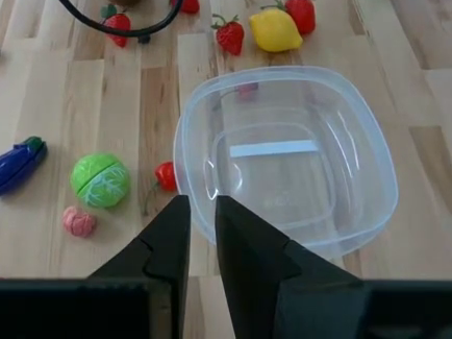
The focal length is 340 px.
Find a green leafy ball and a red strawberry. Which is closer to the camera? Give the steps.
Green leafy ball: at (99, 175), depth ≈ 29.2 cm
Red strawberry: at (229, 30), depth ≈ 37.5 cm
Compare the depths: 29.2 < 37.5
Closer to the camera: green leafy ball
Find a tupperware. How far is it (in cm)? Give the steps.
Pixel: (282, 147)
Opposite edges: (174, 162), (392, 162)
Span in pixels = 392 - 174 = 218 px
Actual span ≈ 20.5 cm
Distance = focal length * actual span / span in pixels = 340 * 20.5 / 218 = 32.0 cm
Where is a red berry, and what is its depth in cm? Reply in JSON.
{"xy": [298, 4], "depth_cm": 37.7}
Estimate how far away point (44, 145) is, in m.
0.337
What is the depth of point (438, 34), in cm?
37.7
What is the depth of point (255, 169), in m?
0.321
